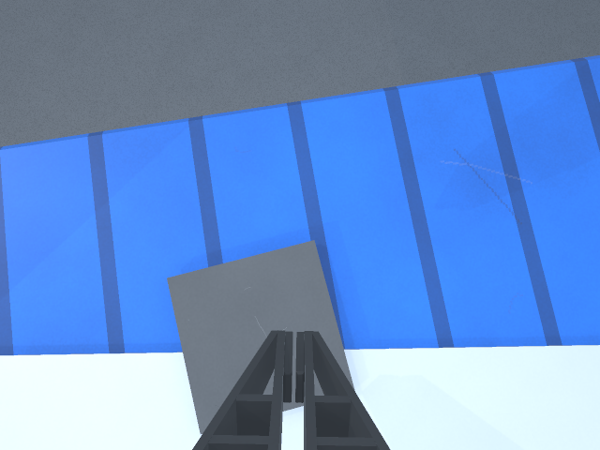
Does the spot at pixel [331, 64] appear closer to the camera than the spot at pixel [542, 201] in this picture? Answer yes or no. No.
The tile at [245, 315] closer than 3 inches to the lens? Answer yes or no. No.
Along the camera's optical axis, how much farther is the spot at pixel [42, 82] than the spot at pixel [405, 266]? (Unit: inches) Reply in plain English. 35.0 inches more distance.
